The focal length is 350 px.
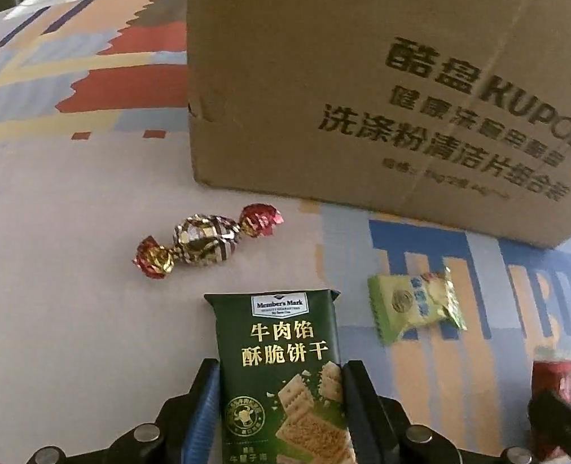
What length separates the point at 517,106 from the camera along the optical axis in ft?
0.347

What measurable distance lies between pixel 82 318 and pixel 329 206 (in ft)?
0.417

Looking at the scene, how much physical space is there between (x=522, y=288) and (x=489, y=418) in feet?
0.270

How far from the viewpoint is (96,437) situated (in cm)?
9.9

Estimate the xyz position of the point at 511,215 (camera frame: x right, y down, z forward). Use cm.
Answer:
(12.3, -1.3, 16.1)

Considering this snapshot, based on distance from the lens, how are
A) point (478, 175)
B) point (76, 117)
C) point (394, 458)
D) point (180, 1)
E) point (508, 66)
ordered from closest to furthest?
point (394, 458) < point (508, 66) < point (478, 175) < point (76, 117) < point (180, 1)

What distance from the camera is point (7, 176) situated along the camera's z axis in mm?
162

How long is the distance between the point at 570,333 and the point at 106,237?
0.267 meters

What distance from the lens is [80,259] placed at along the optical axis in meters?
0.139

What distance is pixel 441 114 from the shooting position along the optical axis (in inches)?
4.62

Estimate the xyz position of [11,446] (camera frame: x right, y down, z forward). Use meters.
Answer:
(-0.113, 0.081, 0.087)

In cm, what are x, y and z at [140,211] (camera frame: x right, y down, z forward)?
(-7.0, -1.1, 15.8)

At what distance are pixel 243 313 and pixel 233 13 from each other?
0.335 feet

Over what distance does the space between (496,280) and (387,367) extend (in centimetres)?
8.8

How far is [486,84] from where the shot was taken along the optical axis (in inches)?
4.01

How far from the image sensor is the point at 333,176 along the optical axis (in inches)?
6.09

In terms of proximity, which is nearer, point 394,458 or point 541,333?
point 394,458

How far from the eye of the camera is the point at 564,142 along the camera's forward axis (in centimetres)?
11.2

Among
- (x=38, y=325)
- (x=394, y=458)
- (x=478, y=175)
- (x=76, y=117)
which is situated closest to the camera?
(x=394, y=458)

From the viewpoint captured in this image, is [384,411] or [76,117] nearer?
[384,411]

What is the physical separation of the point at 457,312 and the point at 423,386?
0.120 ft

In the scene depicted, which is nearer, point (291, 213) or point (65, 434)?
point (65, 434)

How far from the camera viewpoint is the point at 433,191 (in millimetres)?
155
